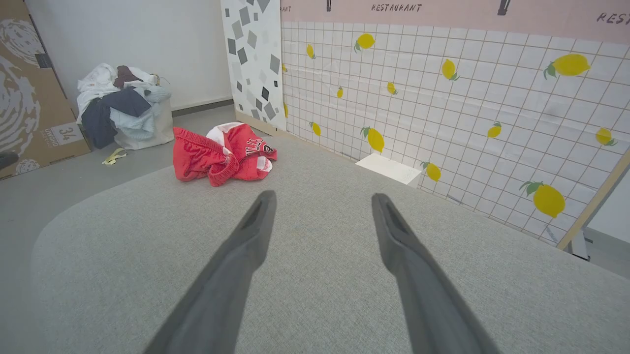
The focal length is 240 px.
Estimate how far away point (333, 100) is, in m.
1.10
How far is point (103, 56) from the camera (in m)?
1.43
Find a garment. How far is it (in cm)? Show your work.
Position in the image: (224, 155)
Opposite edges: (173, 158), (275, 150)
Size in the image = √((275 − 173)² + (158 − 150)²) = 102 px
Real size ≈ 18.3 cm
Depth = focal length × real size / size in the image = 240 × 18.3 / 102 = 43.1 cm
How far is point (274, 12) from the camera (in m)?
1.14
